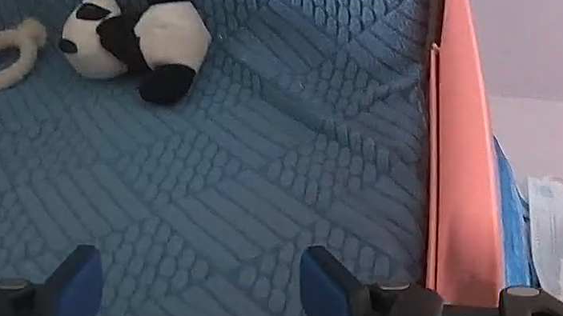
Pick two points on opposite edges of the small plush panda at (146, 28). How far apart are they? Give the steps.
Actual span ≈ 9.7 cm
Edges: (81, 3), (206, 52)
Span in the image = √((206 − 81)² + (52 − 3)²) = 134 px
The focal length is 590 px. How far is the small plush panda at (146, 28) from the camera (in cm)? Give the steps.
Depth = focal length × actual span ÷ span in the image = 590 × 9.7 ÷ 134 = 42.7 cm
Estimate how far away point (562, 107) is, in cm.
34.7
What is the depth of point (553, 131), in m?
0.334
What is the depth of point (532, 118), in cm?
34.5
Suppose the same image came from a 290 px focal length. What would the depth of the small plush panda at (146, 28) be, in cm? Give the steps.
Depth = focal length × actual span ÷ span in the image = 290 × 9.7 ÷ 134 = 21.0 cm
